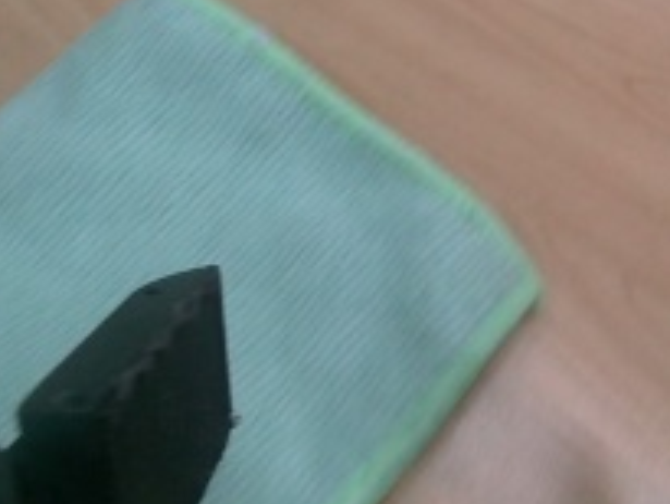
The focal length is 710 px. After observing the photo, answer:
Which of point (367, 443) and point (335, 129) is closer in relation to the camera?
point (367, 443)

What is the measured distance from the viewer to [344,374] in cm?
14.9

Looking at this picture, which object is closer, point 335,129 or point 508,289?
point 508,289

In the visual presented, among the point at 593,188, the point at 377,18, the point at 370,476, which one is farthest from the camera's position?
the point at 377,18

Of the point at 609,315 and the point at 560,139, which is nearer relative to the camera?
the point at 609,315

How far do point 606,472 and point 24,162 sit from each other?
146 millimetres

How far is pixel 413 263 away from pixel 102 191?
0.07 meters

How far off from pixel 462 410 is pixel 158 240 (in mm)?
77

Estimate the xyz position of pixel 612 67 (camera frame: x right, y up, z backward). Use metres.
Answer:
(0.073, 0.049, -0.180)

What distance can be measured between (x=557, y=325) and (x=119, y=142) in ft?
0.36

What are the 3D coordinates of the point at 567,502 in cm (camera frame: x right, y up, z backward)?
(4.5, -4.9, -13.3)

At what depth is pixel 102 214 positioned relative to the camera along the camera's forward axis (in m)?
0.17

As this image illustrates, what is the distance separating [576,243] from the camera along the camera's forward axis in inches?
6.21

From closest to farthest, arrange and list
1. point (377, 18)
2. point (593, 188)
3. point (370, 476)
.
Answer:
point (370, 476), point (593, 188), point (377, 18)

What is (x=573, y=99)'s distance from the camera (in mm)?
177

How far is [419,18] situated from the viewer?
7.64 inches

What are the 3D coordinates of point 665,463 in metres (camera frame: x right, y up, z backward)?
(0.066, -0.042, -0.134)

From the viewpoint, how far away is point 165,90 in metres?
0.18

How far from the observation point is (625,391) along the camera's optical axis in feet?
0.46

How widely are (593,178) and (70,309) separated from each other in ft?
0.40

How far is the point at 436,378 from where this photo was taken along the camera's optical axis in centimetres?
14.7

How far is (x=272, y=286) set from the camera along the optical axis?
0.522 ft

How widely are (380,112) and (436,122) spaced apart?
14mm
